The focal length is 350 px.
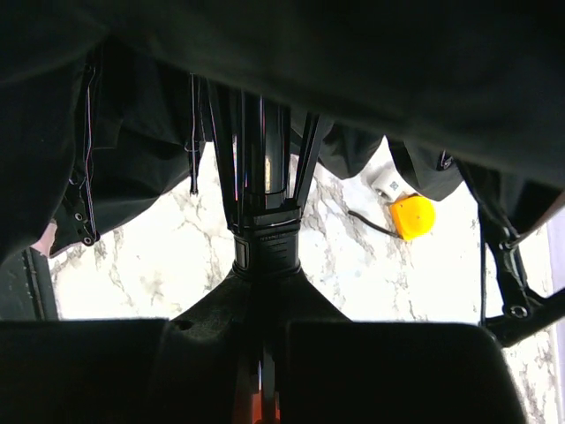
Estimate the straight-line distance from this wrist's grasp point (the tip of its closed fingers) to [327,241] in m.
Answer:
0.34

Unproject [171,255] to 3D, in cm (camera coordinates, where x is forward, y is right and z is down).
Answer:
(45.1, -14.8, 5.5)

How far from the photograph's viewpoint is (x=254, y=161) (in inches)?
3.49

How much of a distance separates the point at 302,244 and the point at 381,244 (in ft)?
0.38

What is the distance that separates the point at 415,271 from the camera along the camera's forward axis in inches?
20.03

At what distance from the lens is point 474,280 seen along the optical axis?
1.725 ft

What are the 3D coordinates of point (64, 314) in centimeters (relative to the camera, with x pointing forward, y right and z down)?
(43.3, -27.8, 12.7)

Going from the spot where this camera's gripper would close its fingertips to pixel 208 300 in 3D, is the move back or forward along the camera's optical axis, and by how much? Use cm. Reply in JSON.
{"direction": "back", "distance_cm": 5.9}

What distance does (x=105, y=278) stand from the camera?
439 millimetres

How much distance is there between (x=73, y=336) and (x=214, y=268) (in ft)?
1.44

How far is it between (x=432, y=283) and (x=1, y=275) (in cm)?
57.5

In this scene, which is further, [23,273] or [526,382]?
[526,382]

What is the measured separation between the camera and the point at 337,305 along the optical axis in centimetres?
49.0

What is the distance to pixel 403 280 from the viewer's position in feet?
1.66

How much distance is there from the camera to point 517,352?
544 mm

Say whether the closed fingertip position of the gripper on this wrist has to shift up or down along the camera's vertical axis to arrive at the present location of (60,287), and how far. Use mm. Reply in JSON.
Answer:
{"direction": "down", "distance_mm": 73}

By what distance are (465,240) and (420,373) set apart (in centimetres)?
55.6

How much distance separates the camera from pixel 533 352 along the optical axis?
0.55 meters

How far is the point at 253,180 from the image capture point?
3.57 inches

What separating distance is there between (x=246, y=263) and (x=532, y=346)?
2.097ft

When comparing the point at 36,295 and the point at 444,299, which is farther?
the point at 444,299

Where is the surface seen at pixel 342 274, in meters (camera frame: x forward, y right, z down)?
(0.490, 0.081, 0.085)

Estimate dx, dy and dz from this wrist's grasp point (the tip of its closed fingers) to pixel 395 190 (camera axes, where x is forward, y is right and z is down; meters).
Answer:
(0.311, 0.153, -0.051)

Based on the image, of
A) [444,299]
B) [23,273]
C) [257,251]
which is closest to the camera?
[257,251]

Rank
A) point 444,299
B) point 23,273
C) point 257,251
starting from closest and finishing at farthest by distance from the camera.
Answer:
1. point 257,251
2. point 23,273
3. point 444,299

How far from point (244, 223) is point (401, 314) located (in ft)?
1.55

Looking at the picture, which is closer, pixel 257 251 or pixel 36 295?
pixel 257 251
